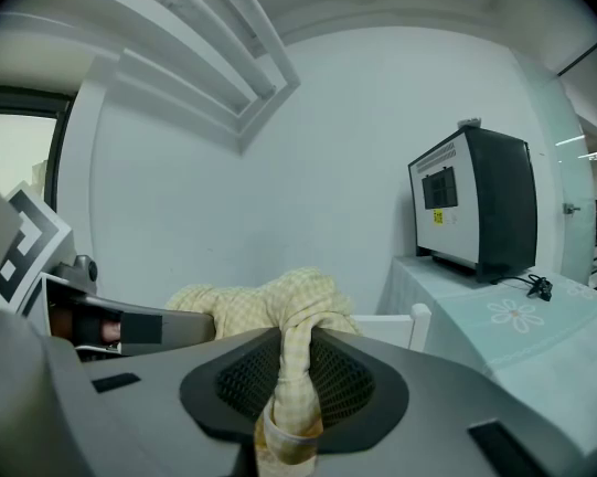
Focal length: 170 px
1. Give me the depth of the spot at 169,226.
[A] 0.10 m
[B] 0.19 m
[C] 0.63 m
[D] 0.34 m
C
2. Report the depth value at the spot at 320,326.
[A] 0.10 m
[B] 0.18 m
A
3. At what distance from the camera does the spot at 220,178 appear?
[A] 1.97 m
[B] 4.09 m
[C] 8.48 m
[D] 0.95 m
D
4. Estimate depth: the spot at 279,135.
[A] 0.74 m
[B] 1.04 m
B
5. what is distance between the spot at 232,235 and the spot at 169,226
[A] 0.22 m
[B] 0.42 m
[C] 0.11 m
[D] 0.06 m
B
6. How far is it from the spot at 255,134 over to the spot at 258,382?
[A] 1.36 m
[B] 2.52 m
A
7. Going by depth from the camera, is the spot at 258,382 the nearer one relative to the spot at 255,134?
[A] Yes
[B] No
A
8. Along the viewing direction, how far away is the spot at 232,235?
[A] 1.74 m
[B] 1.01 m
B
